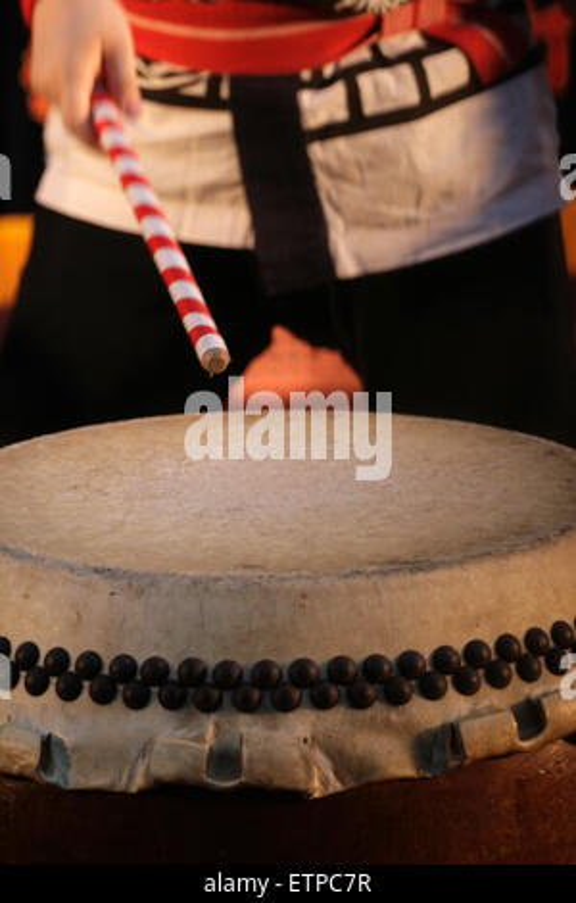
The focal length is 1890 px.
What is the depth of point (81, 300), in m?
2.06
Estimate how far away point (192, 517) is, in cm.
149.0
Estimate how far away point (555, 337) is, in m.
2.00
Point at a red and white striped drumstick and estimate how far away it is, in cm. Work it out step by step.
Location: (160, 237)
Opposite edges: (95, 91), (221, 371)
Size in the image = √((221 − 95)² + (371 − 91)²) = 307 px
Physical size ≈ 27.0 cm
Distance from the camera = focal length × physical size ÷ size in the image = 1890 × 27.0 ÷ 307 = 166.2 cm
